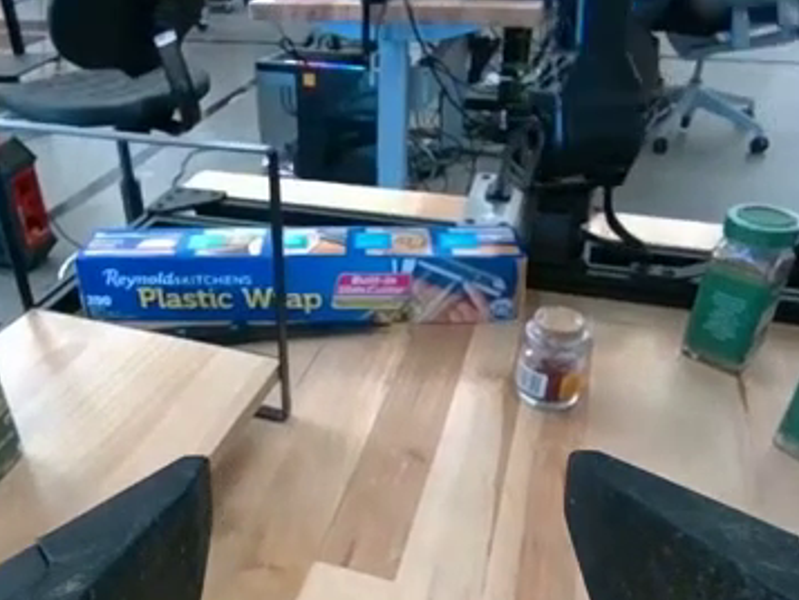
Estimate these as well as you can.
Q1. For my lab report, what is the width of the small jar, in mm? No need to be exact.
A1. Maybe 46 mm.

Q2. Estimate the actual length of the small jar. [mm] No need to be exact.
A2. 66 mm.

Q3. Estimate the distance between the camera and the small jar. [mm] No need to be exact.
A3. I'd estimate 462 mm.

